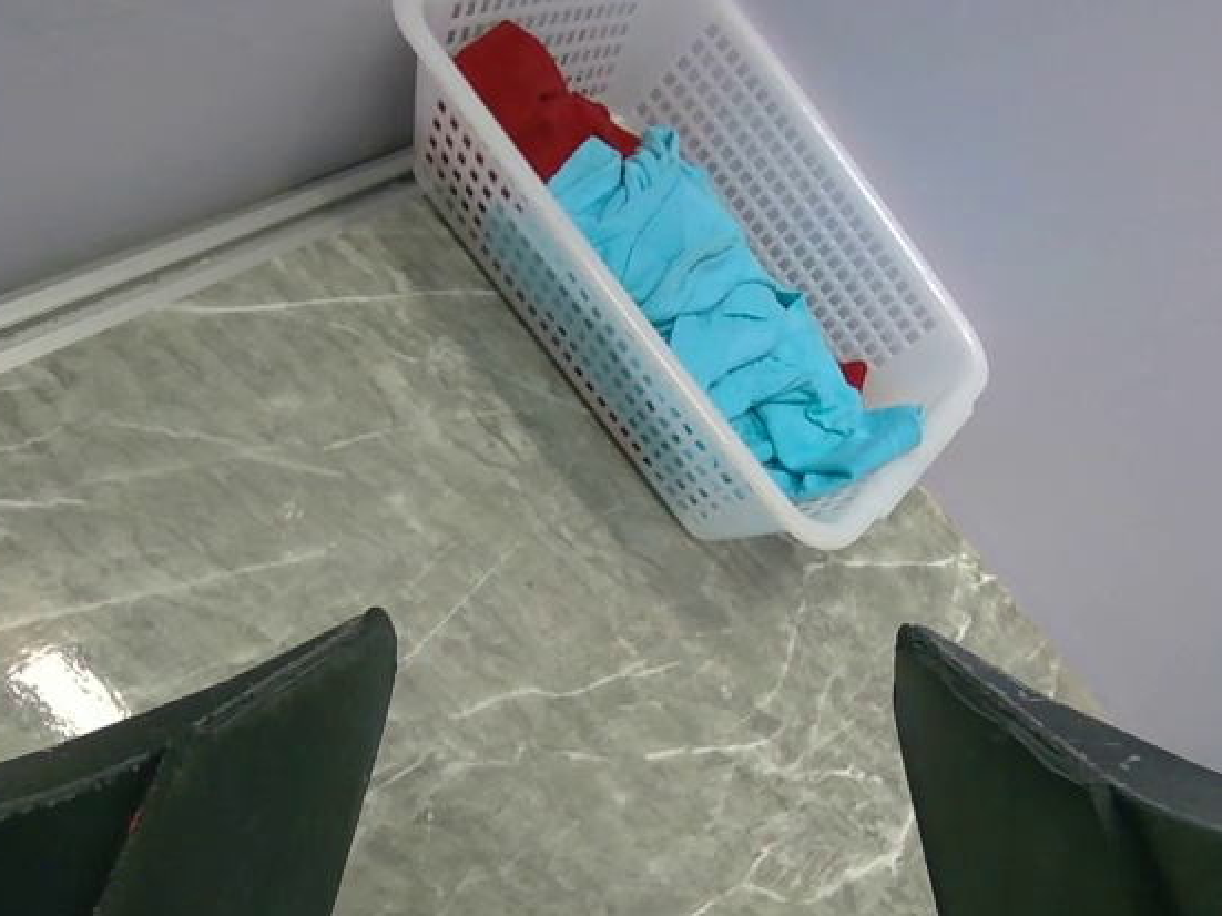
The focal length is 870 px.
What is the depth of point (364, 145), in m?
0.493
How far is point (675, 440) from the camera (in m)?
0.450
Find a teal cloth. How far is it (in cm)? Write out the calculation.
Position in the image: (650, 211)
Edges: (584, 147), (871, 471)
Size in pixels = √((871 - 584)² + (471 - 147)²) = 433 px
True size ≈ 24.1 cm
Distance = focal length × true size / size in pixels = 870 × 24.1 / 433 = 48.4 cm
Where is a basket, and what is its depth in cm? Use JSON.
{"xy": [690, 67], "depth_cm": 57.8}
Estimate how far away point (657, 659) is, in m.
0.467
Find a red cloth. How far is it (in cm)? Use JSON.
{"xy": [508, 65], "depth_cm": 45.7}
